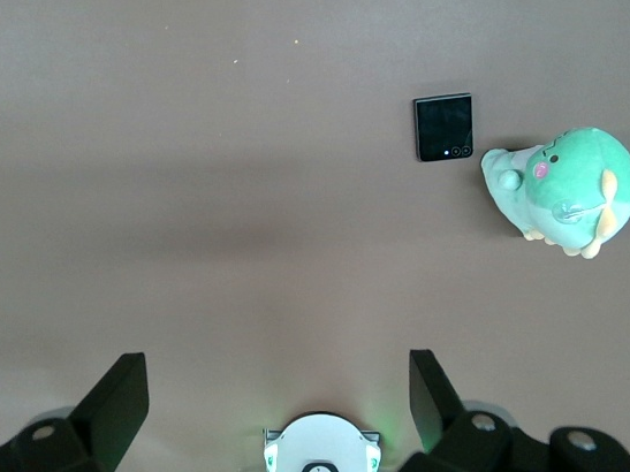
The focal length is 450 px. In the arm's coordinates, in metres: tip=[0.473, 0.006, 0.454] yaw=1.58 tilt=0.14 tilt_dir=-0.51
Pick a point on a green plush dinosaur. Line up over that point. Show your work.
Green plush dinosaur: at (570, 190)
Going straight down, the gripper lands at: (319, 163)
Error right in the image ≈ 0.249 m
Error up in the image ≈ 0.000 m
Image right, in the arm's axes = (cos(yaw), sin(yaw)) = (cos(1.58), sin(1.58)) = (-0.009, 1.000)
Image up, in the arm's axes = (-sin(yaw), cos(yaw)) = (-1.000, -0.009)
Move = error right · image right + error up · image up = 0.249 · (-0.009, 1.000) + 0.000 · (-1.000, -0.009) = (-0.002, 0.249) m
Target = tip + move = (0.473, 0.006) + (-0.002, 0.249) = (0.471, 0.255) m
Distance to move = √((-0.002)² + 0.249²) = 0.249 m
Lined up before moving (within 0.02 m)? 0.249 ≥ 0.02, so no
